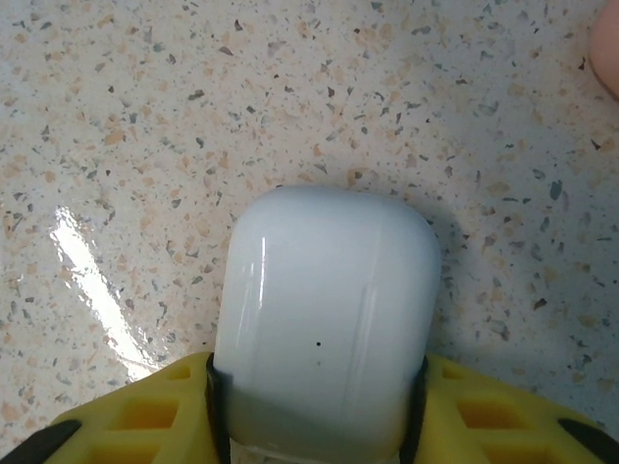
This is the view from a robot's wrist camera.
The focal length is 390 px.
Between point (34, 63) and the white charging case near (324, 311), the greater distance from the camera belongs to point (34, 63).
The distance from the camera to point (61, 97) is 103 millimeters.
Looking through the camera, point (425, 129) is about 100 millimeters away.
